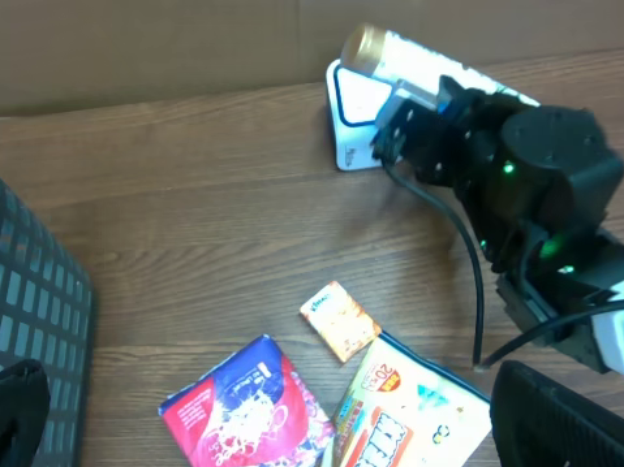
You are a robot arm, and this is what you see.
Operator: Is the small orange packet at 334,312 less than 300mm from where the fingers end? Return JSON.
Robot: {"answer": false}
